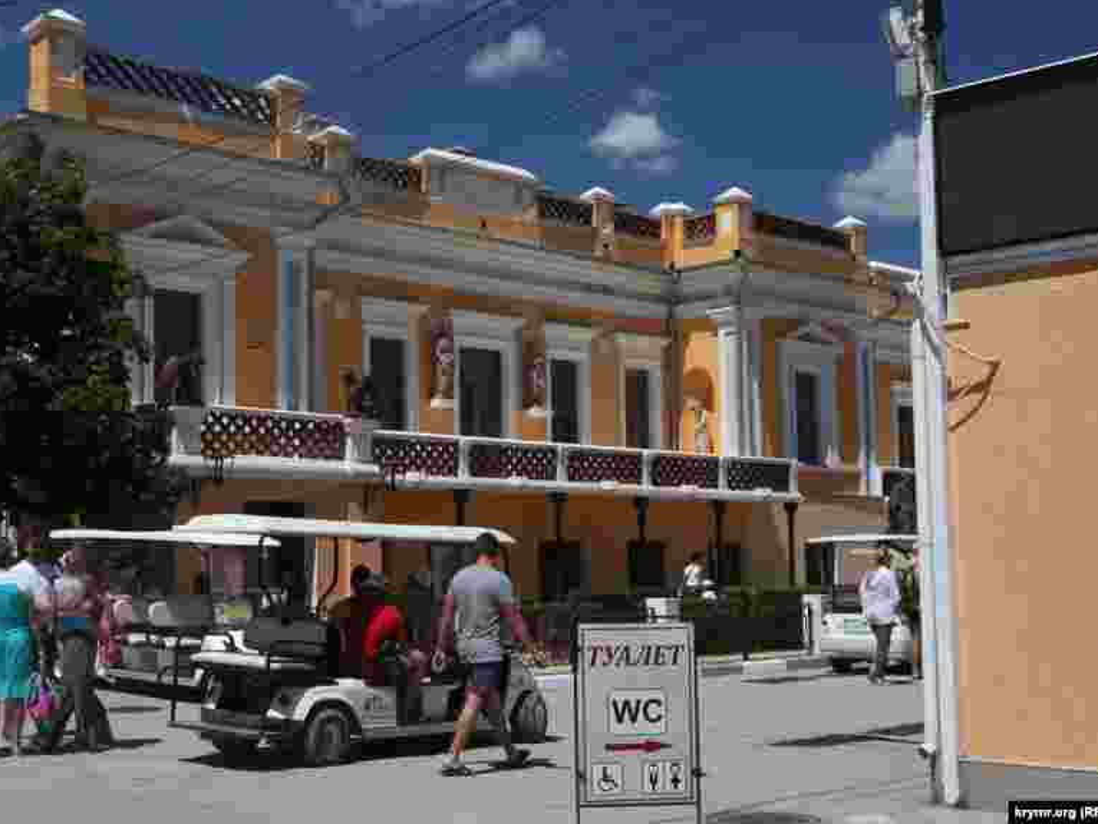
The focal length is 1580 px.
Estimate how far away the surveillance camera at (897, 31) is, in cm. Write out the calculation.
Endpoints: (896, 6), (902, 56)
Real span: about 34.3 cm
Span in pixels = sqrt((902 - 896)^2 + (56 - 6)^2) = 50 px
Distance from the camera = focal length * real span / span in pixels = 1580 * 34.3 / 50 = 1083.9 cm
